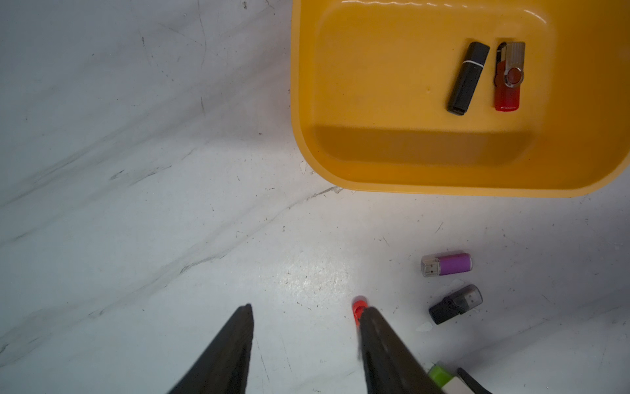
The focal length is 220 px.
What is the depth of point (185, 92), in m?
0.206
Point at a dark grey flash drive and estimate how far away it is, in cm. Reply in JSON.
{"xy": [473, 63], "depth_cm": 19.3}
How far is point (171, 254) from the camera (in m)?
0.226
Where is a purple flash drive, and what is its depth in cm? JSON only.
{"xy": [456, 263], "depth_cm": 22.3}
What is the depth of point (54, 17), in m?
0.196
